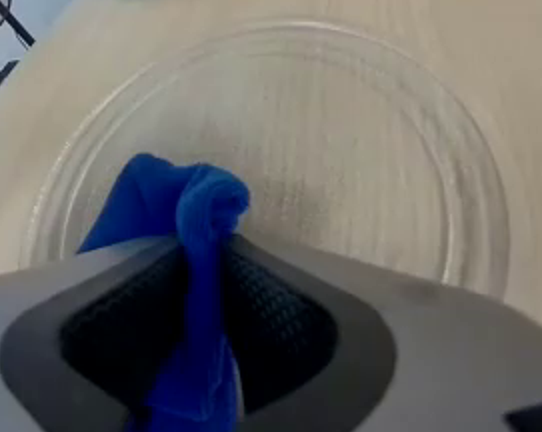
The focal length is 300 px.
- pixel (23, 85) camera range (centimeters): 24.7
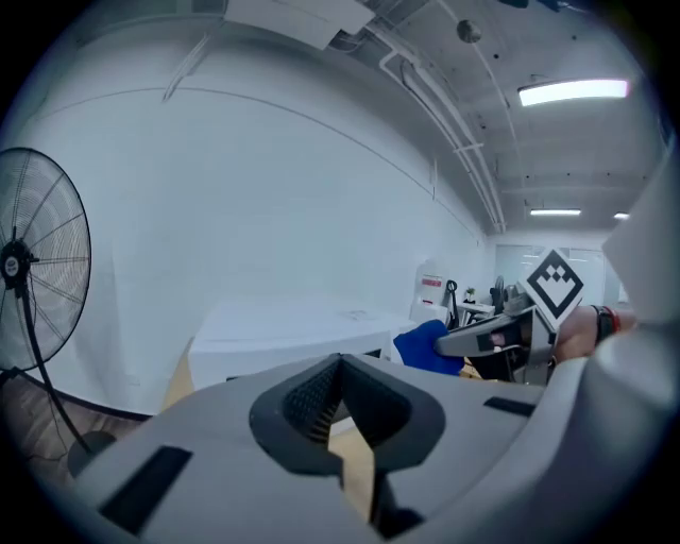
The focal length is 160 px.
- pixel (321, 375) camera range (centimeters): 8.4
